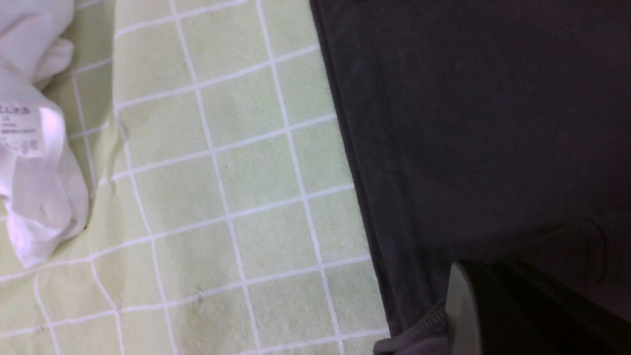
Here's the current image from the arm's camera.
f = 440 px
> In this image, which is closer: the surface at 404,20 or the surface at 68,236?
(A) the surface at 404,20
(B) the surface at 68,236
(A) the surface at 404,20
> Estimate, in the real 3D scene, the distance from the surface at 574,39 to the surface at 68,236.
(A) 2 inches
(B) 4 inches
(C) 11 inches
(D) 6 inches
(C) 11 inches
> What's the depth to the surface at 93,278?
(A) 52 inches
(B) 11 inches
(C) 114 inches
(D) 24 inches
(B) 11 inches
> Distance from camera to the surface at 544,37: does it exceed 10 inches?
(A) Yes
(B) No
(B) No
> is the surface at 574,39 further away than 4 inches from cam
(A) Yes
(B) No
(A) Yes
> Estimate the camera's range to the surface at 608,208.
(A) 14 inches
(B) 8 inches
(B) 8 inches
